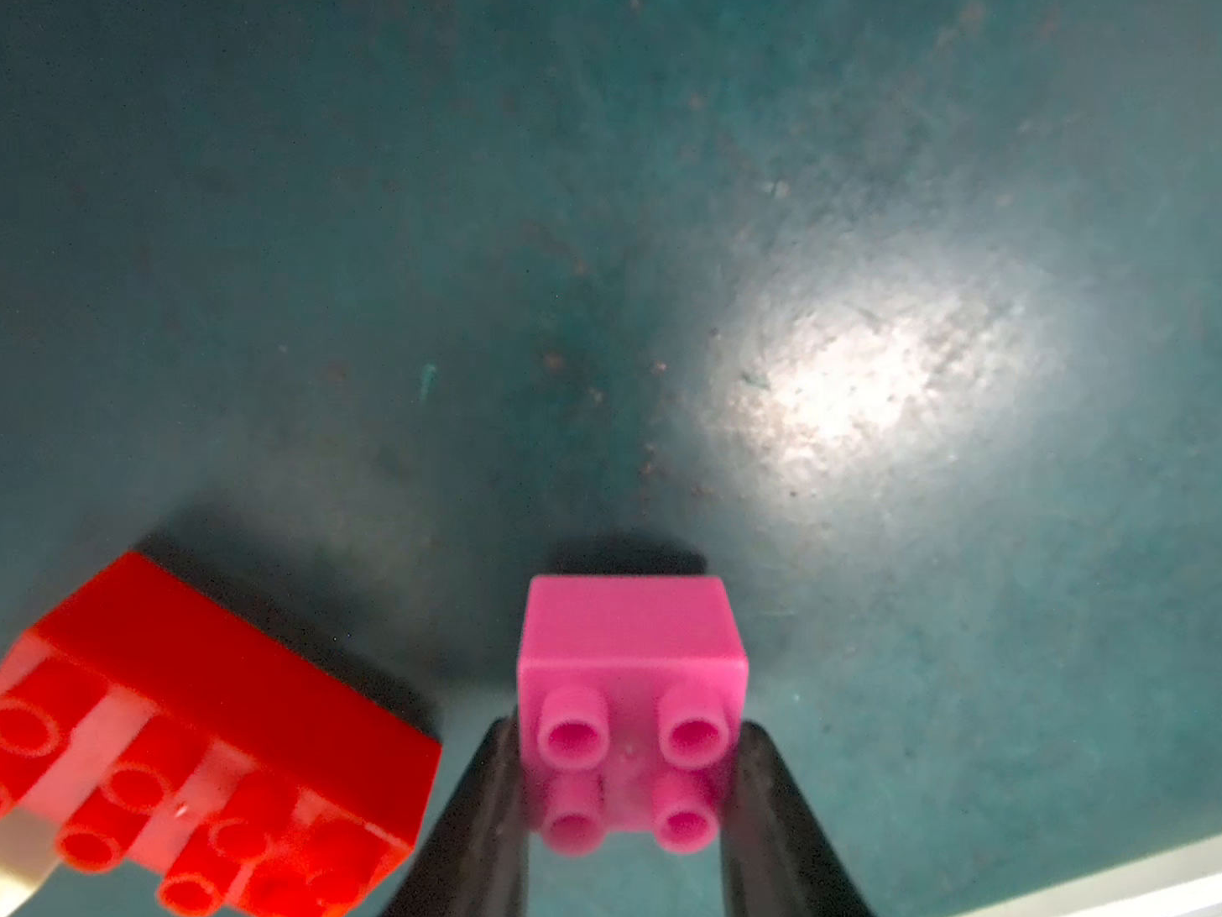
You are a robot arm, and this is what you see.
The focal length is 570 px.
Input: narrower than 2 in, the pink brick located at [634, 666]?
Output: yes
